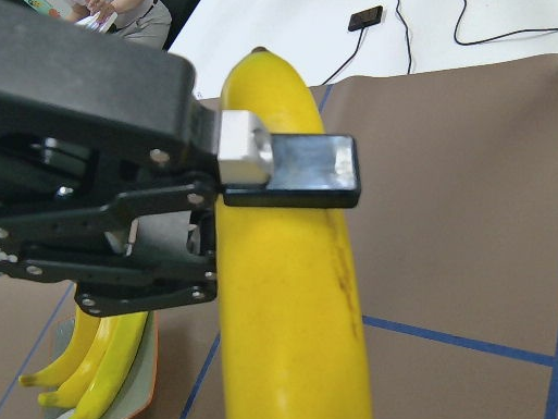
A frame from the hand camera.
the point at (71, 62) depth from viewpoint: 12.4 centimeters
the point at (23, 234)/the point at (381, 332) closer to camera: the point at (23, 234)
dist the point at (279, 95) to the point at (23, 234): 9.6 centimeters
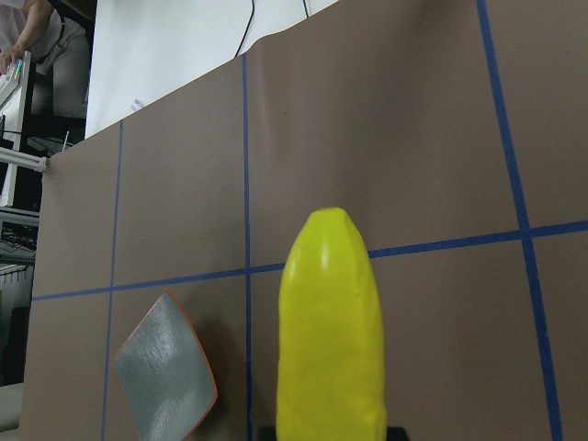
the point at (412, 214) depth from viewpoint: 53.0 centimeters
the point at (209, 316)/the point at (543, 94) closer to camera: the point at (543, 94)
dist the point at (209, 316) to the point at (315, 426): 62.1 centimeters
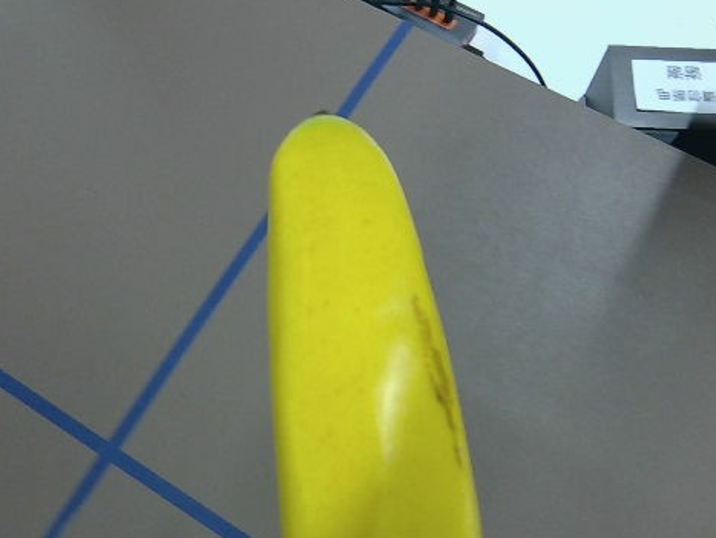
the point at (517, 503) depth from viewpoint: 46.5 centimeters
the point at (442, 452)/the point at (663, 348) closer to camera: the point at (442, 452)
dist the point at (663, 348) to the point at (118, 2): 55.6 centimeters
